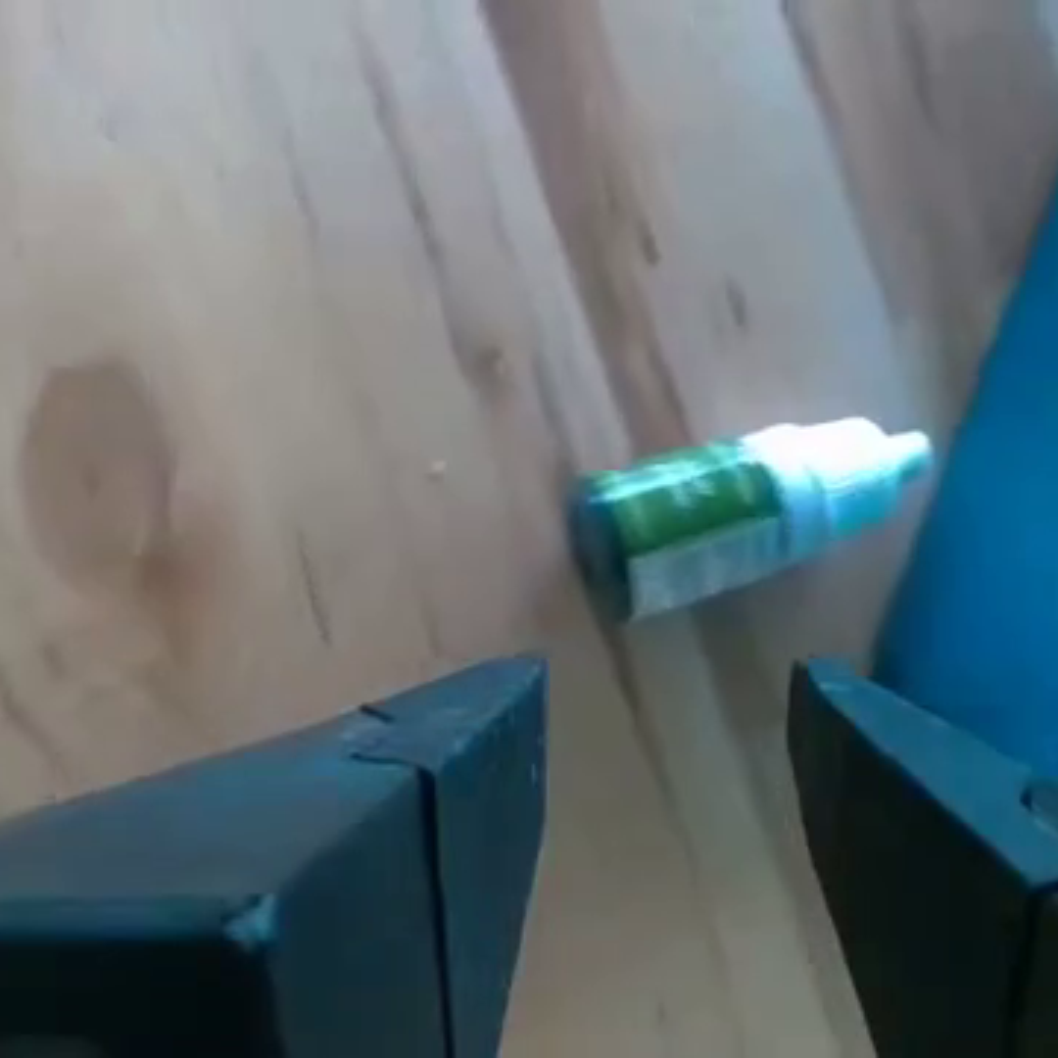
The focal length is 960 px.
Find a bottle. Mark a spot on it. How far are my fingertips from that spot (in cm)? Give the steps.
Where the fingertips would meet: at (683, 691), depth ≈ 10.9 cm
Bottle: at (727, 509), depth ≈ 11.5 cm
Ahead = object depth − fingertip depth = 11.5 − 10.9 = 0.6 cm
Right of the fingertips ≈ 0.6 cm
Down from the fingertips ≈ -2.1 cm
Distance = √(ahead² + right² + down²) = √(0.6² + 0.6² + (-2.1)²) = 2.3 cm
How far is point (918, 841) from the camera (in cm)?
7.4
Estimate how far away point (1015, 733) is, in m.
0.097
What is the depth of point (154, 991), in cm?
3.6
